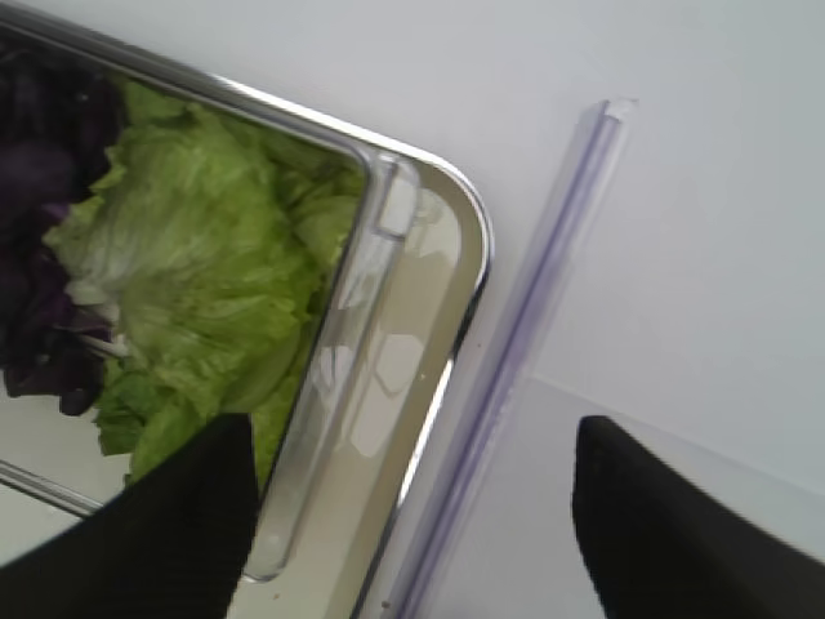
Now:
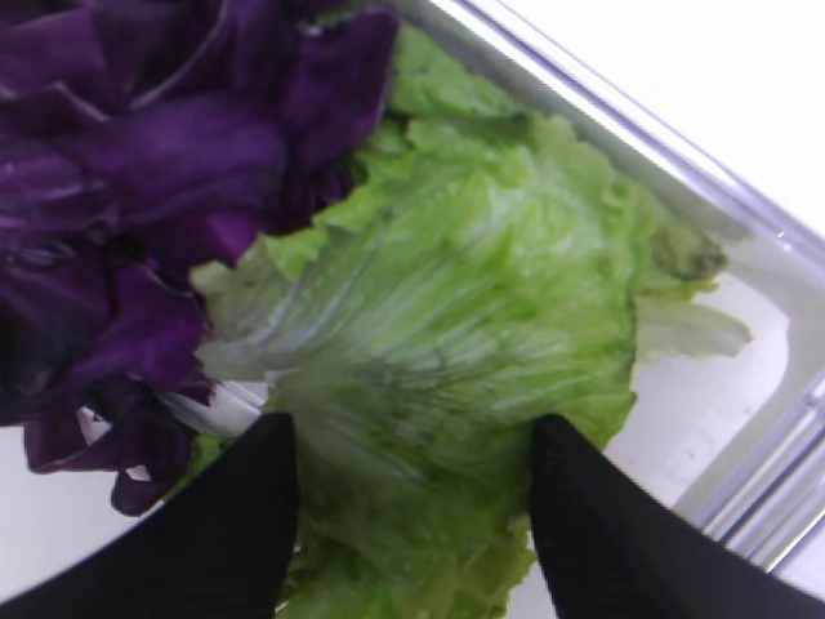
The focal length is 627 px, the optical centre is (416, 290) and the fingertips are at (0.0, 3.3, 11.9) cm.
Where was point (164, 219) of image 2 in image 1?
[23, 214]
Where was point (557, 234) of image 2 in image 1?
[226, 167]
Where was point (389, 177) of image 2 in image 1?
[129, 158]
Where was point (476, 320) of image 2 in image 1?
[207, 232]
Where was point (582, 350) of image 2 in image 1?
[263, 234]
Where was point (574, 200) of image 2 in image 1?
[229, 147]
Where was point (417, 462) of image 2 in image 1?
[197, 329]
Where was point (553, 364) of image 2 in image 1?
[251, 246]
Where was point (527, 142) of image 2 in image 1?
[195, 124]
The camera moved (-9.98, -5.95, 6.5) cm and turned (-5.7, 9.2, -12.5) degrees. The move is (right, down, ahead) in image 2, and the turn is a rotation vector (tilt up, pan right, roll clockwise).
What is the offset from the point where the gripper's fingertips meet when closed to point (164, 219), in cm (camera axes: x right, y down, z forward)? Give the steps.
Match in image 1: (23, 214)
Lens distortion: small
With the camera's turn undone = (23, 214) rotated by (5.7, -9.2, 12.5) degrees = (-108, 27)
Disparity in x = -108 − 164 = -272 px
Pixels from centre = -108 − 416 = -524 px
Depth = (focal length × move right − pixels from centre × move ahead) / disparity = (627 × (-9.98) − (-524) × 6.5) / (-272) = (-6257.46 − (-3406)) / (-272) = -2851.46 / (-272) = 10.5 cm
Right of the camera = (x − centre x) × depth / focal length = (164 − 416) × 10.5 / 627 = -4.2 cm
Down from the camera = (y − centre y) × depth / focal length = (219 − 290) × 10.5 / 627 = -1.2 cm
From the fingertips = (right, down, depth) − fingertips = (-4.2, -1.2, 10.5) − (0.0, 3.3, 11.9) = (-4.2, -4.5, -1.4) cm
If I closed now, would that point be between the fingertips? no
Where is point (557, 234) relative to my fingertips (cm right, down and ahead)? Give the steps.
Match in image 1: (226, 167)
Lens distortion: small
With the camera's turn undone = (226, 167) rotated by (5.7, -9.2, 12.5) degrees = (145, 37)
Disparity in x = 145 − 557 = -412 px
Pixels from centre = 145 − 416 = -271 px
Depth = (focal length × move right − pixels from centre × move ahead) / disparity = (627 × (-9.98) − (-271) × 6.5) / (-412) = (-6257.46 − (-1761.5)) / (-412) = -4495.96 / (-412) = 10.9 cm
Right of the camera = (x − centre x) × depth / focal length = (557 − 416) × 10.9 / 627 = 2.5 cm
Down from the camera = (y − centre y) × depth / focal length = (234 − 290) × 10.9 / 627 = -1.0 cm
From the fingertips = (right, down, depth) − fingertips = (2.5, -1.0, 10.9) − (0.0, 3.3, 11.9) = (2.5, -4.3, -1.0) cm
If I closed now, would that point be between the fingertips? no
